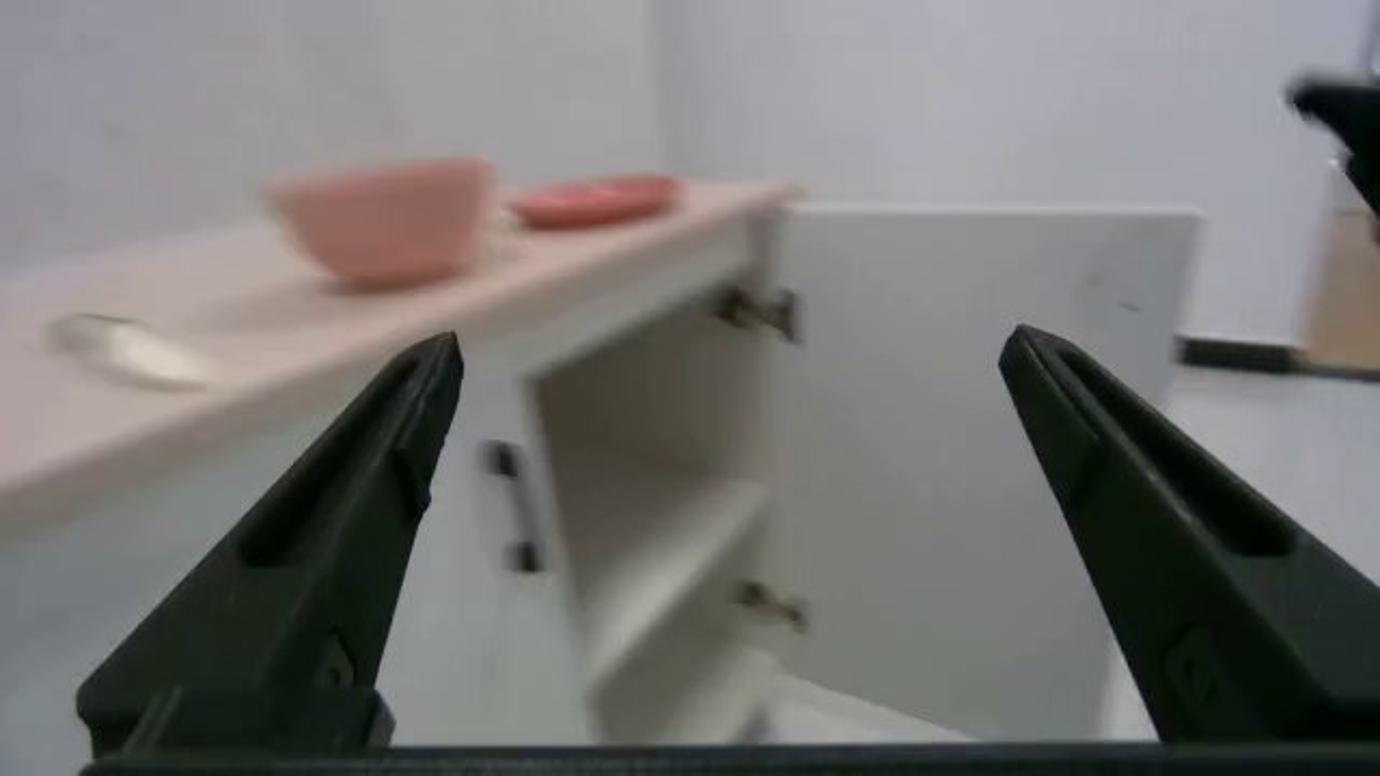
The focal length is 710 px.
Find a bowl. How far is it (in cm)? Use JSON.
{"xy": [384, 223], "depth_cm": 45.5}
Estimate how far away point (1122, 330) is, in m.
0.664
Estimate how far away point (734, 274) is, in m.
0.798
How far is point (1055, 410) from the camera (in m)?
0.108
